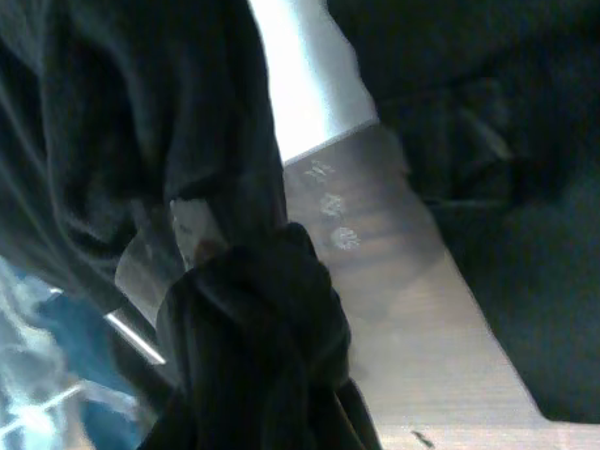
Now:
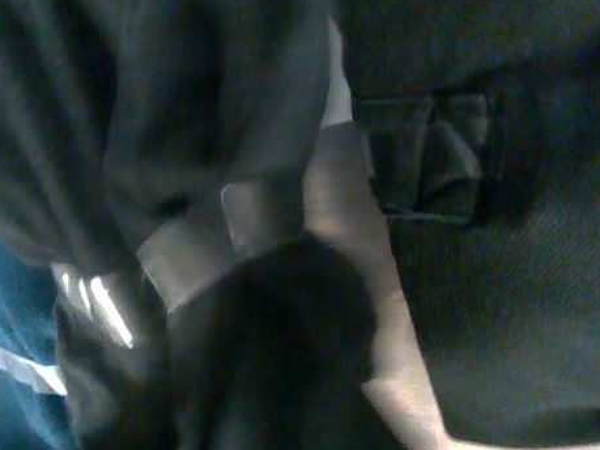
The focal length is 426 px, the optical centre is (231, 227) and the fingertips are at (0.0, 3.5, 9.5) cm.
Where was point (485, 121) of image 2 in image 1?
[503, 102]
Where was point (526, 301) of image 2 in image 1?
[585, 274]
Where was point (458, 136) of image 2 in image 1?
[480, 121]
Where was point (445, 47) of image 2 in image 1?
[448, 38]
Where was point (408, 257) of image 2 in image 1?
[458, 244]
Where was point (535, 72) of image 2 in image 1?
[542, 46]
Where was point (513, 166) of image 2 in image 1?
[539, 143]
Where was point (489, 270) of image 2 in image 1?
[539, 247]
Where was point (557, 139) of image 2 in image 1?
[577, 109]
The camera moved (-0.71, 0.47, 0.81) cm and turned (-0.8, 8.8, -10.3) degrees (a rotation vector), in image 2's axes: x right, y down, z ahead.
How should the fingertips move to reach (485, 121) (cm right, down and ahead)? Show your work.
Match in image 1: (503, 102)
Lens distortion: small
Corrected for the turn = (503, 102) rotated by (0.8, -8.8, 10.3) degrees = (436, 147)
Disparity in x = 436 - 485 = -49 px
Pixels from centre = 436 - 231 = 205 px
Depth = (focal length × move right - pixels from centre × move ahead) / disparity = (426 × (-0.71) - 205 × 0.81) / (-49) = (-302.46 - 166.05) / (-49) = -468.51 / (-49) = 9.6 cm
Right of the camera = (x - centre x) × depth / focal length = (485 - 231) × 9.6 / 426 = 5.7 cm
Down from the camera = (y - centre y) × depth / focal length = (121 - 227) × 9.6 / 426 = -2.4 cm
From the fingertips = (right, down, depth) - fingertips = (5.7, -2.4, 9.6) - (0.0, 3.5, 9.5) = (5.7, -5.9, 0.1) cm
Would closing now pinch that exact spot? no
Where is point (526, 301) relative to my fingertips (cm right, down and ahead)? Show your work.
Match in image 1: (585, 274)
Lens distortion: small
Corrected for the turn = (585, 274) rotated by (0.8, -8.8, 10.3) degrees = (474, 314)
Disparity in x = 474 - 526 = -52 px
Pixels from centre = 474 - 231 = 243 px
Depth = (focal length × move right - pixels from centre × move ahead) / disparity = (426 × (-0.71) - 243 × 0.81) / (-52) = (-302.46 - 196.83) / (-52) = -499.29 / (-52) = 9.6 cm
Right of the camera = (x - centre x) × depth / focal length = (526 - 231) × 9.6 / 426 = 6.6 cm
Down from the camera = (y - centre y) × depth / focal length = (301 - 227) × 9.6 / 426 = 1.7 cm
From the fingertips = (right, down, depth) - fingertips = (6.6, 1.7, 9.6) - (0.0, 3.5, 9.5) = (6.6, -1.8, 0.1) cm
Would closing now pinch that exact spot? no
